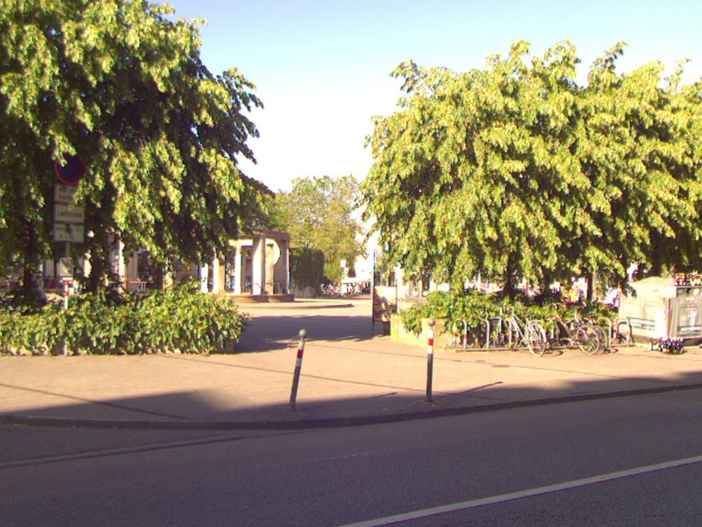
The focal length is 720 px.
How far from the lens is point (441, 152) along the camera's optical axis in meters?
16.0

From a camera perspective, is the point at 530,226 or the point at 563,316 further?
the point at 563,316

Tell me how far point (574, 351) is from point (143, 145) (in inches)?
375

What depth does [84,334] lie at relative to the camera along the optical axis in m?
13.4

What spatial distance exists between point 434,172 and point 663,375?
6.64 meters

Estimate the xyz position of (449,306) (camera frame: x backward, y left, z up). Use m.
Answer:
(-16.06, -2.19, -0.91)

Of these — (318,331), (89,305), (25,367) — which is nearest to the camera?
(25,367)

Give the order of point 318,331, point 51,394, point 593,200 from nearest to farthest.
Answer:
point 51,394
point 593,200
point 318,331

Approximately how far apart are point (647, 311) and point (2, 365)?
555 inches

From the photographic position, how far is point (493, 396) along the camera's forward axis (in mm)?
9729

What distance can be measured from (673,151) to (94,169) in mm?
13482

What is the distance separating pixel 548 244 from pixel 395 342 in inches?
155

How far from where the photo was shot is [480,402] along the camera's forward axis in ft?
31.6

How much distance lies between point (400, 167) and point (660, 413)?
28.3ft

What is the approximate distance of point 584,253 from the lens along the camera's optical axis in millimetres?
17323

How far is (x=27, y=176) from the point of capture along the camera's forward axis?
490 inches

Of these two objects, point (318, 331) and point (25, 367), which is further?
point (318, 331)

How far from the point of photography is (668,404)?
365 inches

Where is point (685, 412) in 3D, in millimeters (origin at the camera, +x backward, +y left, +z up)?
(-8698, -4018, -1716)

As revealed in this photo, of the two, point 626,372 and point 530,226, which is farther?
point 530,226

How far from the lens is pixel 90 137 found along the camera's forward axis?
1312 cm

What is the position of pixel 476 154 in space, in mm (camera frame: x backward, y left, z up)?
(-15640, -2708, 2263)

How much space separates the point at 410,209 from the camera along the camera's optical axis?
16890 mm
